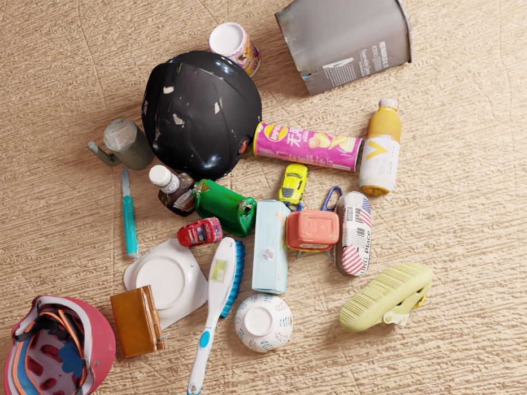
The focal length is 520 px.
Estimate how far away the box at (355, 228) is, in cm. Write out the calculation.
Edge pixels: (352, 191), (352, 276)
True size ≈ 16.0 cm
Apparent size = 276 - 191 = 85 px
Distance from the camera = focal length · true size / apparent size = 520 · 16.0 / 85 = 97.9 cm
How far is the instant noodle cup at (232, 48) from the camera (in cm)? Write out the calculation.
Edge pixels: (211, 31), (260, 62)
True size ≈ 12.8 cm
Apparent size = √((260 - 211)² + (62 - 31)²) = 58 px
Distance from the camera = focal length · true size / apparent size = 520 · 12.8 / 58 = 114.8 cm
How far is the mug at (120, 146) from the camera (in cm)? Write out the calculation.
Edge pixels: (107, 125), (146, 167)
True size ≈ 12.6 cm
Apparent size = √((146 - 107)² + (167 - 125)²) = 57 px
Distance from the camera = focal length · true size / apparent size = 520 · 12.6 / 57 = 114.9 cm
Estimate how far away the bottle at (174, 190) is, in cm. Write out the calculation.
Edge pixels: (153, 166), (193, 212)
True size ≈ 12.1 cm
Apparent size = √((193 - 153)² + (212 - 166)²) = 61 px
Distance from the camera = focal length · true size / apparent size = 520 · 12.1 / 61 = 103.1 cm
